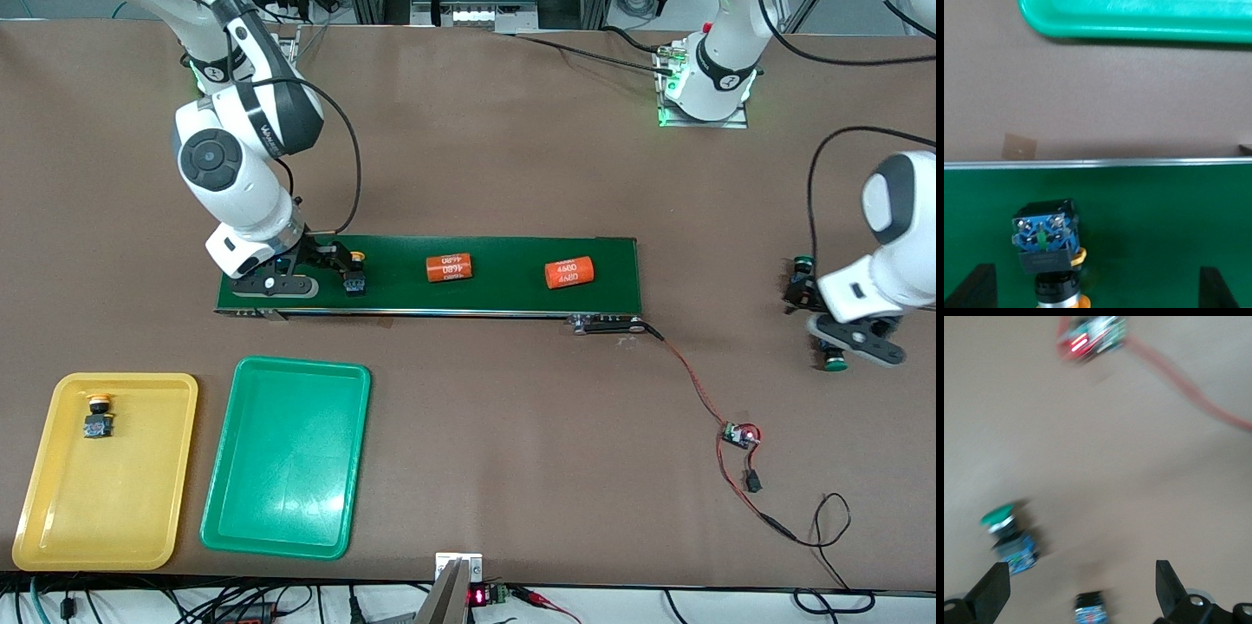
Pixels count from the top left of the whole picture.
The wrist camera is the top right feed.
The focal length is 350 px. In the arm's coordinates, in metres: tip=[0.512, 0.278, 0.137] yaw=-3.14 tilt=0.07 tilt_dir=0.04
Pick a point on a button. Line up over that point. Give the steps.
Button: at (1050, 262)
Spot straight below the gripper: (1114, 223)
Error right in the image: about -0.037 m
Error up in the image: about -0.014 m
Image right, in the arm's axes = (cos(yaw), sin(yaw)) = (cos(-3.14), sin(-3.14)) = (-1.000, -0.002)
Image up, in the arm's axes = (-sin(yaw), cos(yaw)) = (0.002, -1.000)
Move = error right * image right + error up * image up = -0.037 * (-1.000, -0.002) + (-0.014) * (0.002, -1.000) = (0.037, 0.014) m
New position = tip + move = (0.512, 0.278) + (0.037, 0.014) = (0.549, 0.292) m
Distance to move = sqrt(0.037^2 + 0.014^2) = 0.040 m
Already lined up (within 0.02 m)? 0.040 >= 0.02, so no
